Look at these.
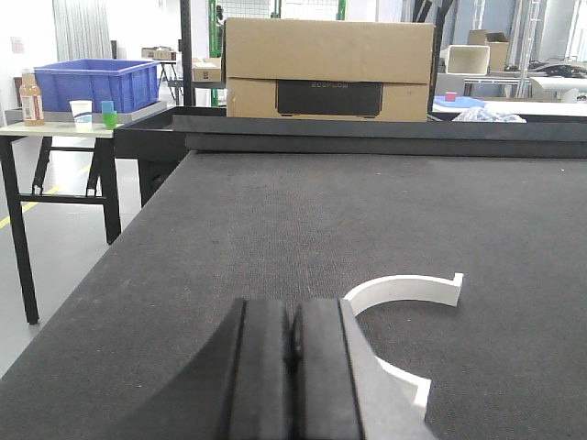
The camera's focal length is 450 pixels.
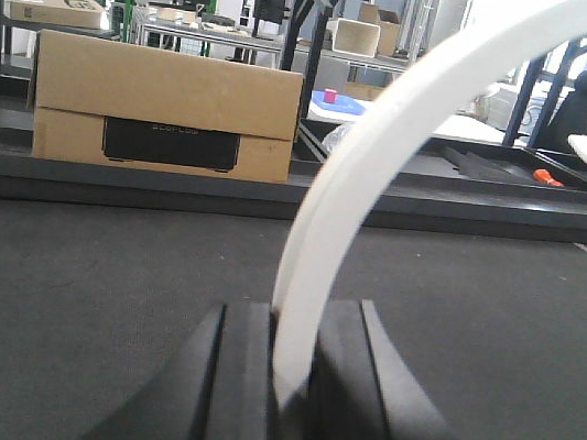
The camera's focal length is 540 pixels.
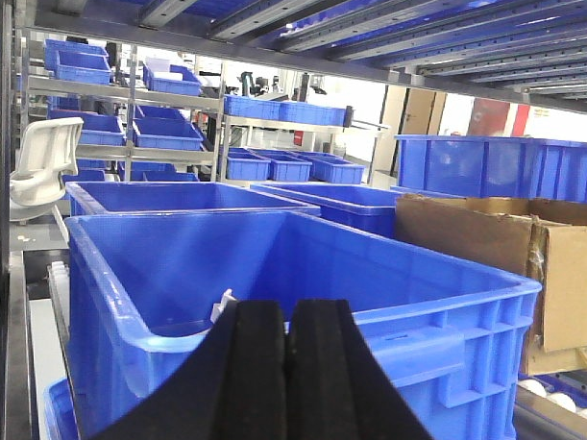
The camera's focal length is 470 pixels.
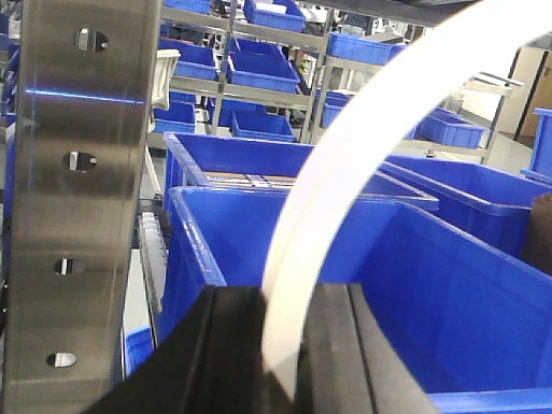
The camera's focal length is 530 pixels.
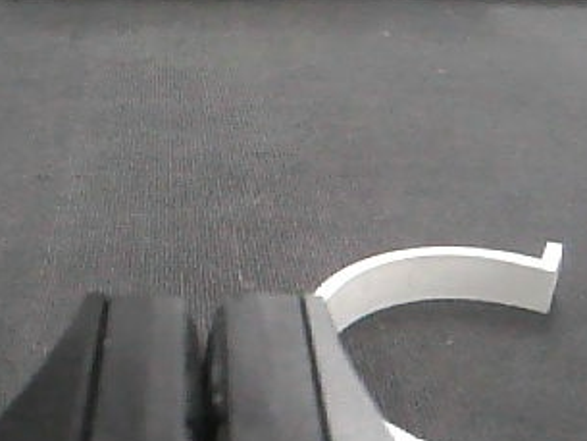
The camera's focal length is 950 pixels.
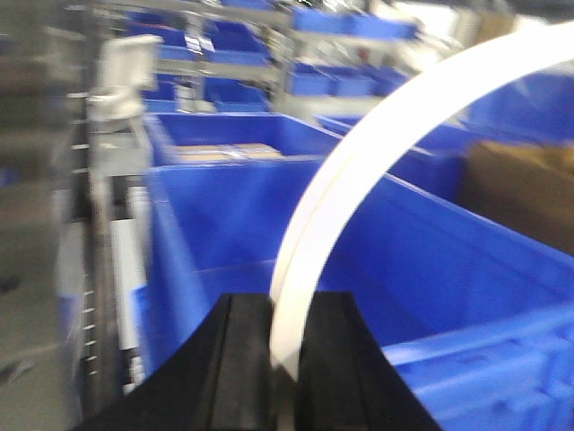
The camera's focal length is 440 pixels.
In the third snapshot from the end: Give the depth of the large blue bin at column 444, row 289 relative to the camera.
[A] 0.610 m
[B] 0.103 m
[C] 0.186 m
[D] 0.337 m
[A]
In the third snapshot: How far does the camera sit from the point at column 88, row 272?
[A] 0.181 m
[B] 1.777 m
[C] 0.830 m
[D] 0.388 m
[D]
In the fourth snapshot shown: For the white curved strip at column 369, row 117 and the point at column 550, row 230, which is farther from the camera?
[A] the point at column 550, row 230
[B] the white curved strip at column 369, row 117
[A]
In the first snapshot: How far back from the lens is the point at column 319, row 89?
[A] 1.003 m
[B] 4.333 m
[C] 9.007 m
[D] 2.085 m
[A]
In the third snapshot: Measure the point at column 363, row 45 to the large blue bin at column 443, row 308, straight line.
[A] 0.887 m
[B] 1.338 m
[A]
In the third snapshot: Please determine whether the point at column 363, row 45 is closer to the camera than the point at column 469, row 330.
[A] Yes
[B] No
[B]
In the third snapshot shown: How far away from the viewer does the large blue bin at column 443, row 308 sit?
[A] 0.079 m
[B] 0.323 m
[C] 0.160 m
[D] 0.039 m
[B]
